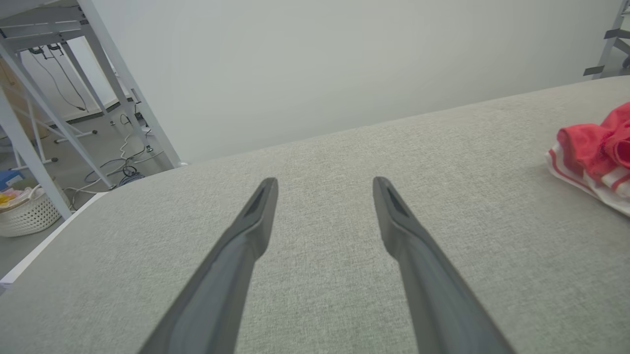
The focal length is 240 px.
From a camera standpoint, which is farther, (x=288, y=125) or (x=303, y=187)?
(x=288, y=125)

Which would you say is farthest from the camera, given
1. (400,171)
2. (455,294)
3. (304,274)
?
(400,171)

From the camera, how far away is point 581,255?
0.157 metres

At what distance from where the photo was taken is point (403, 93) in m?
0.603

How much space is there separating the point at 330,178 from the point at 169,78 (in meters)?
0.491

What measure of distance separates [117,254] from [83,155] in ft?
3.886

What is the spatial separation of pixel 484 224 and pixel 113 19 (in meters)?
0.705

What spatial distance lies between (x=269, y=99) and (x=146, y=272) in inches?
18.04

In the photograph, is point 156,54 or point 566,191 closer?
point 566,191

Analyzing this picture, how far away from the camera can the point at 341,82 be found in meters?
0.575

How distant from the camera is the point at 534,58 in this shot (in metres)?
0.574

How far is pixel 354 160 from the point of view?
30.2 cm

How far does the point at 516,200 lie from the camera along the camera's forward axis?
203 mm

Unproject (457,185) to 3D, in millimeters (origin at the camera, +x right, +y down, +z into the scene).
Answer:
(139, 16, 231)

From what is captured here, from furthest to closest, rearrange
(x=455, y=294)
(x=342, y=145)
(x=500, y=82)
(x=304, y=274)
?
(x=500, y=82), (x=342, y=145), (x=304, y=274), (x=455, y=294)

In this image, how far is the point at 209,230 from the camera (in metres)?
0.247

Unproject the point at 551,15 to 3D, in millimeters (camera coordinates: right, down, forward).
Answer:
(547, -354, 519)

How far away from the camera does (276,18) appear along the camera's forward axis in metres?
0.491

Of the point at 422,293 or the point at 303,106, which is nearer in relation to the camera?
the point at 422,293

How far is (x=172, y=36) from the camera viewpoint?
0.494 m

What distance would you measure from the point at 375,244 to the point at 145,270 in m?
0.214

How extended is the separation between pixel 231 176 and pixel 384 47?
1.459 ft

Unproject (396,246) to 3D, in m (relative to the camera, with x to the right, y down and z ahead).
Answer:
(0.028, 0.026, 0.081)
